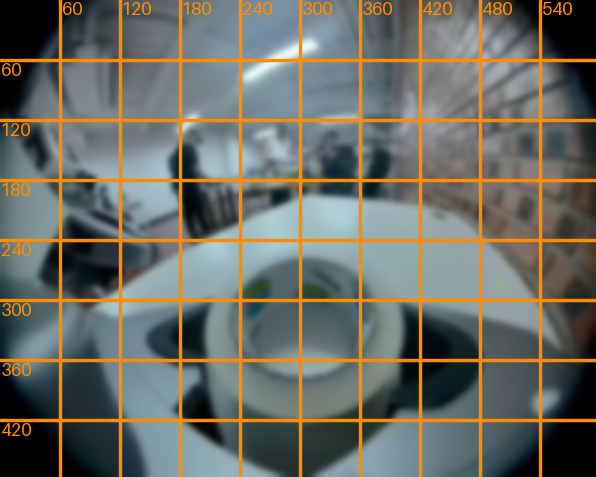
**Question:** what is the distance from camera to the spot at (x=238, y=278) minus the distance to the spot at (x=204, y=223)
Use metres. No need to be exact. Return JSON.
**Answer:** {"answer_m": -1.7}

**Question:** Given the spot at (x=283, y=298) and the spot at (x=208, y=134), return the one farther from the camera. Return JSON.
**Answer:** {"answer": "spot at (x=208, y=134)"}

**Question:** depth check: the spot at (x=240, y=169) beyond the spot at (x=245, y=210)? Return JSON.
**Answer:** {"answer": true}

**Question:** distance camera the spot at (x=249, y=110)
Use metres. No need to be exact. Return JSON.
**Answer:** {"answer_m": 3.1}

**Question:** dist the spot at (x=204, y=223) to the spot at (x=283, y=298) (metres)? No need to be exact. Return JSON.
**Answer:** {"answer_m": 2.2}

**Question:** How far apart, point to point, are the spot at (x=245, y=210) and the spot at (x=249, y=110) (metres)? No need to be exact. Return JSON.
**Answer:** {"answer_m": 3.0}

